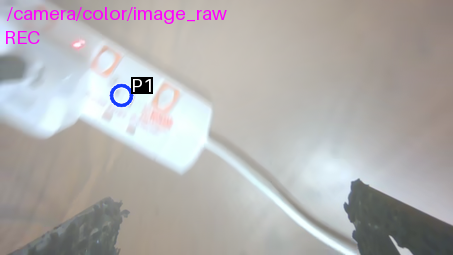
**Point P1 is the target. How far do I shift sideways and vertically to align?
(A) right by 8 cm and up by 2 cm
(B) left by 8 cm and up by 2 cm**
B

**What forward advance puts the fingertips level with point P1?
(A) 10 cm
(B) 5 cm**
A

